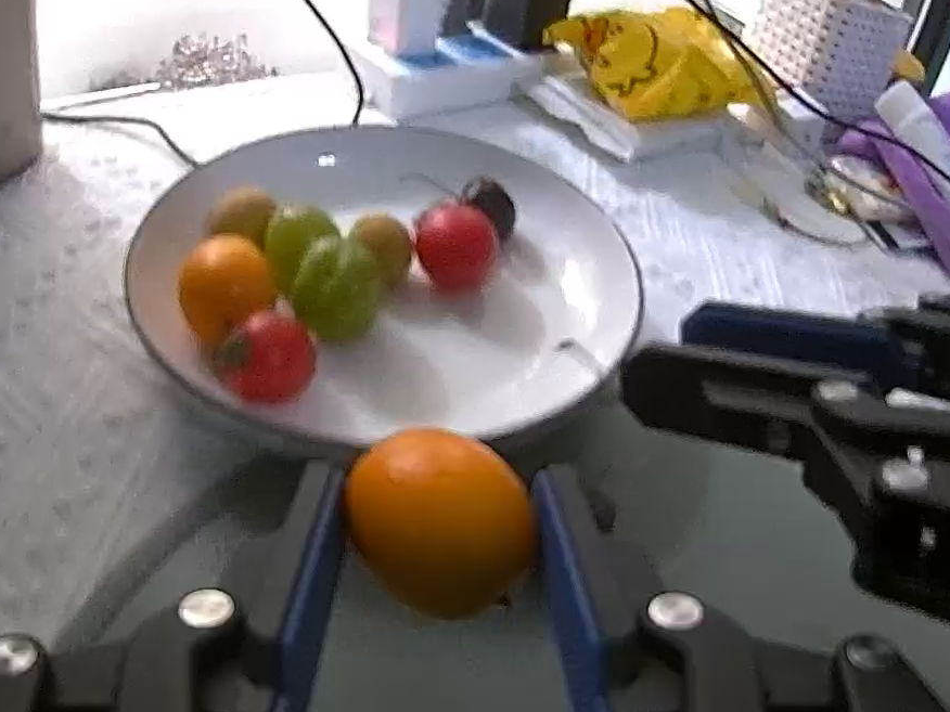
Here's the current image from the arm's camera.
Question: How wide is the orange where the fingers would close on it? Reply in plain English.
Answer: Roughly 3.5 centimetres.

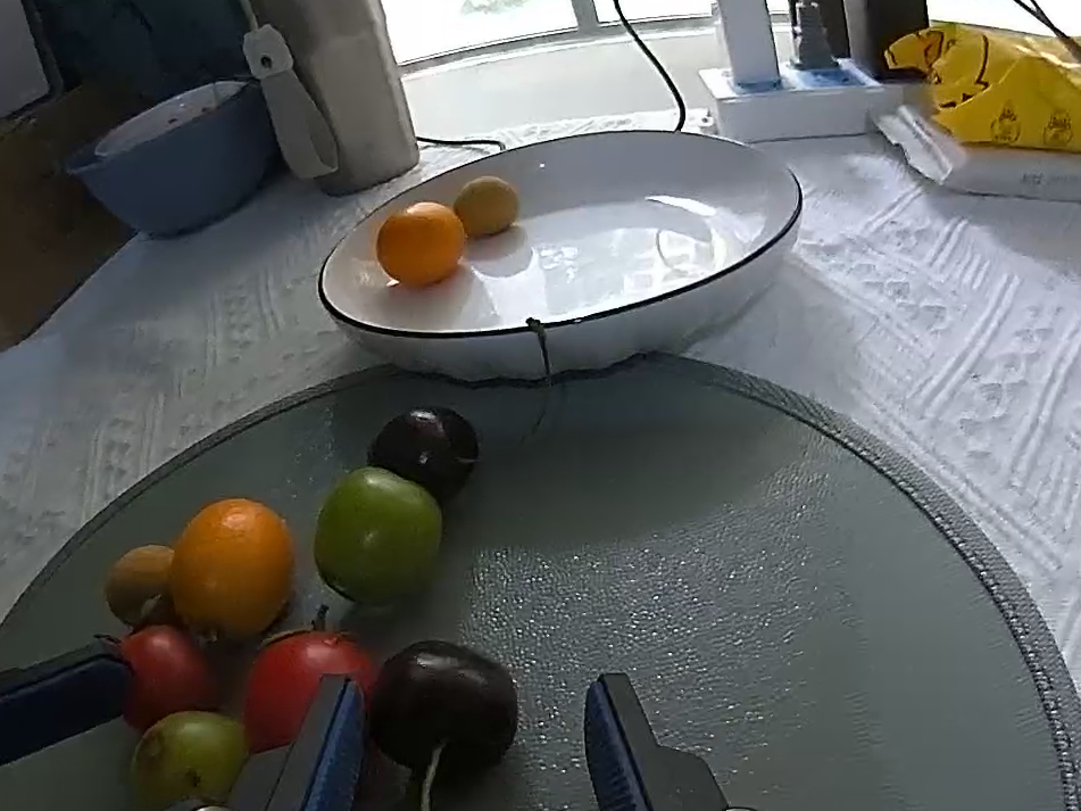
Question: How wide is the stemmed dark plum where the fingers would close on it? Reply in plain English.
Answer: Roughly 2.9 centimetres.

